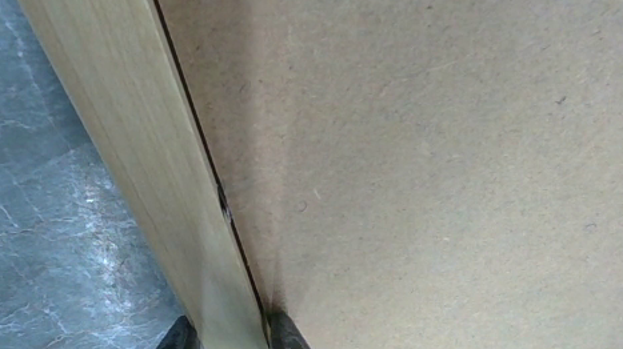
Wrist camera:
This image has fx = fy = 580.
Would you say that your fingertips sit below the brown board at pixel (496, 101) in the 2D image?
yep
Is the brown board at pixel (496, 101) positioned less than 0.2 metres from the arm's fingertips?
yep
